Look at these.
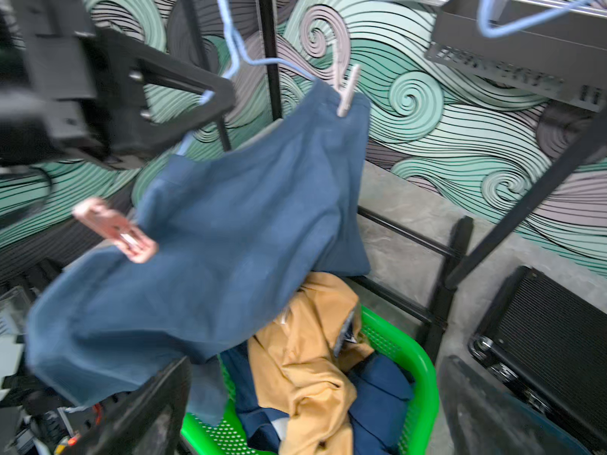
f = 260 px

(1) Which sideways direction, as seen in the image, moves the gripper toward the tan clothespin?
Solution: Left
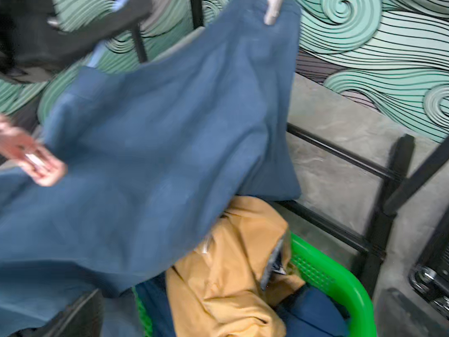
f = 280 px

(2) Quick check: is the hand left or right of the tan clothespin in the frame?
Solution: Right
